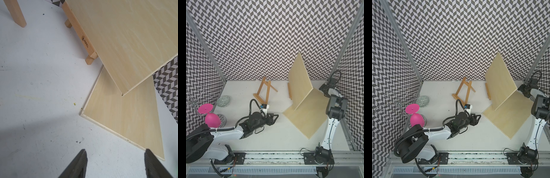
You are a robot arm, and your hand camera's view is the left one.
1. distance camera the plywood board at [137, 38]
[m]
0.21m
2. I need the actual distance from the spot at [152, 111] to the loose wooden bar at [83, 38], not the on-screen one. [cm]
39cm
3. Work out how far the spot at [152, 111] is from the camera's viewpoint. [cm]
40cm
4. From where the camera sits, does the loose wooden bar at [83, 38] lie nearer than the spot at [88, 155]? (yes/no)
no
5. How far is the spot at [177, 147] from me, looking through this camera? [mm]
361mm
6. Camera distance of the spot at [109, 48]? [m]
0.25m
